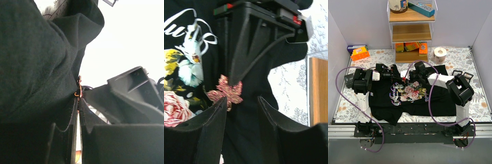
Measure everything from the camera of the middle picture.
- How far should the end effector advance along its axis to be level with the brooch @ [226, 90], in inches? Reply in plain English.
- In the gripper's forward direction, the gap from the tips to the brooch @ [226, 90] measures 0.5 in.
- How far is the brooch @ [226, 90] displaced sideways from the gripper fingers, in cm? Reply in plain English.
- The lateral offset of the brooch @ [226, 90] from the gripper fingertips is 1.8 cm left.
